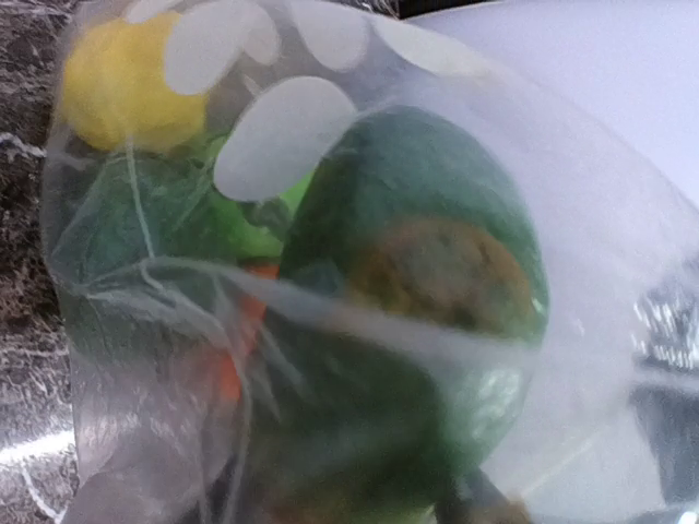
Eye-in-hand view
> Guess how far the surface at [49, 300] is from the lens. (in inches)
Seen from the camera, the surface at [49, 300] lies at a depth of 5.8 inches.
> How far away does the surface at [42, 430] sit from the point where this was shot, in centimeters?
From where the picture was taken, the surface at [42, 430] is about 13.6 centimeters away.
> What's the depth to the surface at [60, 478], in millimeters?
The surface at [60, 478] lies at roughly 140 millimeters from the camera.
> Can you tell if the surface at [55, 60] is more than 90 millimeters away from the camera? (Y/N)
Y
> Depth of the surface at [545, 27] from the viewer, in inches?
The camera sees the surface at [545, 27] at a depth of 18.4 inches.
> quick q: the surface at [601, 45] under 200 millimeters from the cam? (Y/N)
N
